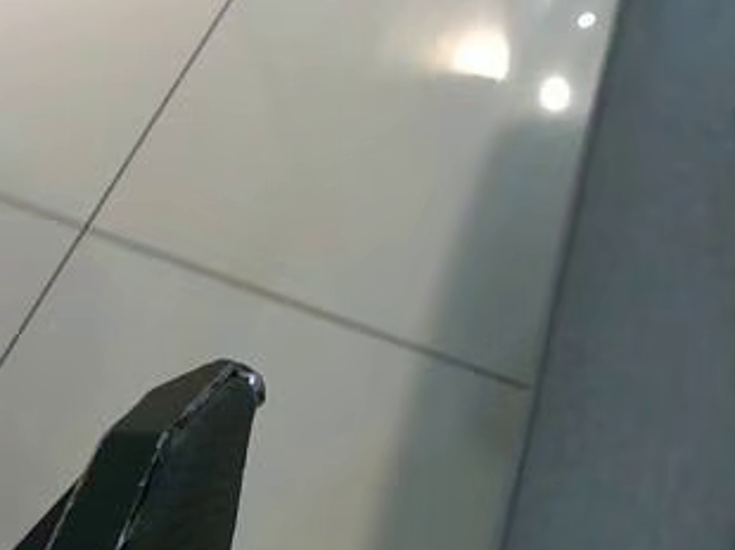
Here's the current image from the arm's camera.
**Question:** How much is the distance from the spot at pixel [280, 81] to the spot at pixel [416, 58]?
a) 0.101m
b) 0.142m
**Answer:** b) 0.142m

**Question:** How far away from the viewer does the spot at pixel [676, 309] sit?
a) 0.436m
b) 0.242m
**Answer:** a) 0.436m

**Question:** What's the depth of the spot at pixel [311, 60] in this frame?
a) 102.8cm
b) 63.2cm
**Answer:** a) 102.8cm

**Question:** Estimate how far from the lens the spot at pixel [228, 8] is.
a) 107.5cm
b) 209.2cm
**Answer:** a) 107.5cm

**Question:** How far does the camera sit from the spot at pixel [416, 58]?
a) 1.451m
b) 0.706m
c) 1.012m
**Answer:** c) 1.012m

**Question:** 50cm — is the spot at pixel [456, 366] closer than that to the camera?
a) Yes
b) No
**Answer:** b) No

